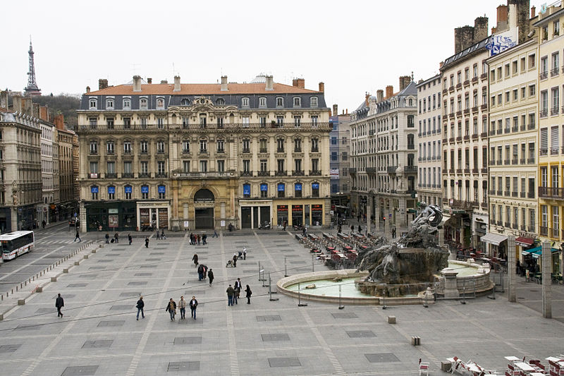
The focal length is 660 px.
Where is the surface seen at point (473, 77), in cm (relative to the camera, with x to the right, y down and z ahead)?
(1877, -1079, 6475)

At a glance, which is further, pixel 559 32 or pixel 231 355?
pixel 559 32

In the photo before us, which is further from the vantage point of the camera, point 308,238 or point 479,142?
point 308,238

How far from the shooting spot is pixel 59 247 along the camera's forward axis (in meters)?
73.4

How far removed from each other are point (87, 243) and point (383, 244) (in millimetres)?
41734

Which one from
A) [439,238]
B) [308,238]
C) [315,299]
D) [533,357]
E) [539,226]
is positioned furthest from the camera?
[308,238]

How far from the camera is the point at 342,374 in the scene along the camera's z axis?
2617 cm

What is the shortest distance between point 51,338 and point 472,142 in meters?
46.1

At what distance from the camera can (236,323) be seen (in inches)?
1393

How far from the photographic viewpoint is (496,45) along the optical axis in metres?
58.6

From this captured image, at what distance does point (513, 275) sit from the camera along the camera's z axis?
38.8 metres

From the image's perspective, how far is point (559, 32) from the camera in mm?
47188

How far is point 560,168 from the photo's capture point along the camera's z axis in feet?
156

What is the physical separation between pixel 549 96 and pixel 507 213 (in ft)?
40.4

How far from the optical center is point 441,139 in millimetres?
74312

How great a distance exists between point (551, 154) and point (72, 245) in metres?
52.5

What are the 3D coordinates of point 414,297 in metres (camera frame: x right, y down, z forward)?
(7.96, 6.55, 39.56)

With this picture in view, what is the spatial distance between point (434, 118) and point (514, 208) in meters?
23.5

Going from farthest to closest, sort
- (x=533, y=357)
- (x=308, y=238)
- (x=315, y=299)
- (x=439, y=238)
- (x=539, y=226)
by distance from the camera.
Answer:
(x=308, y=238), (x=439, y=238), (x=539, y=226), (x=315, y=299), (x=533, y=357)

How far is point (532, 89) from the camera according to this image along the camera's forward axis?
5231cm

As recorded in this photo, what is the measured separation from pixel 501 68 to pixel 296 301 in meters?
30.8

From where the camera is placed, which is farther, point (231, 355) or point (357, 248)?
point (357, 248)

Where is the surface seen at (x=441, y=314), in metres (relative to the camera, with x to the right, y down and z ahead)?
(8.78, 6.98, 36.31)
